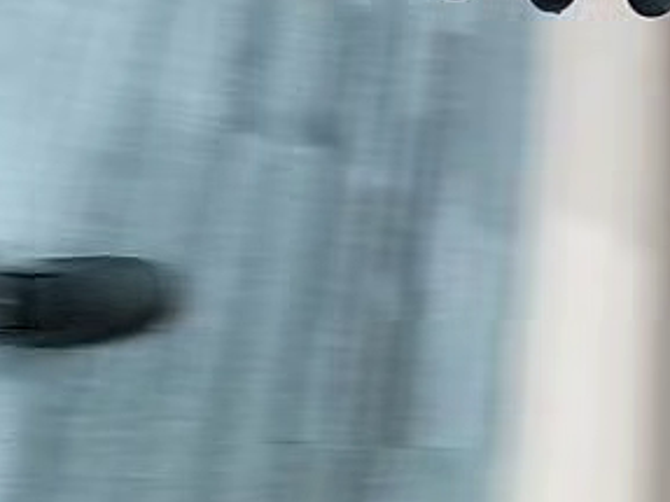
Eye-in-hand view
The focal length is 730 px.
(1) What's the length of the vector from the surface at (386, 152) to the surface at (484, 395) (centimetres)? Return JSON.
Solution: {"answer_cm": 22.6}
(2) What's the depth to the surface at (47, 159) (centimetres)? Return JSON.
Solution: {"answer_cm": 60.4}
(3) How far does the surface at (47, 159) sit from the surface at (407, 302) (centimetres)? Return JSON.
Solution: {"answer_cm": 29.4}
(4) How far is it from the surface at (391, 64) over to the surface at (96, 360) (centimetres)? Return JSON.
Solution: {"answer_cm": 33.2}
